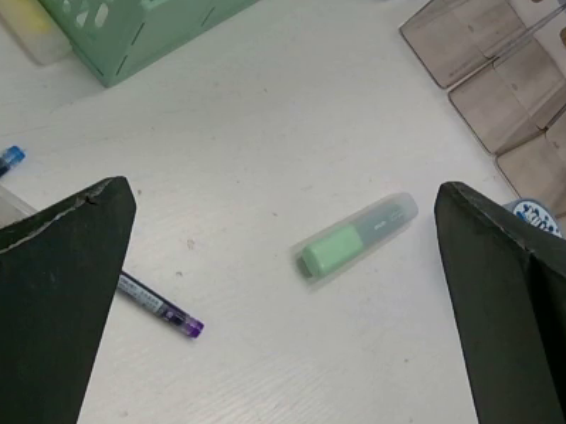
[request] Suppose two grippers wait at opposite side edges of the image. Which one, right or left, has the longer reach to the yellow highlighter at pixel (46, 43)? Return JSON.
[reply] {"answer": "right"}
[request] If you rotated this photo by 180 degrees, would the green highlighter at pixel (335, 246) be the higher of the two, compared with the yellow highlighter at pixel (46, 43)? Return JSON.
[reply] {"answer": "yes"}
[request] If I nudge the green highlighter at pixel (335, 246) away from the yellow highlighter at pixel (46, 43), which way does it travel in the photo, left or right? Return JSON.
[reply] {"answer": "right"}
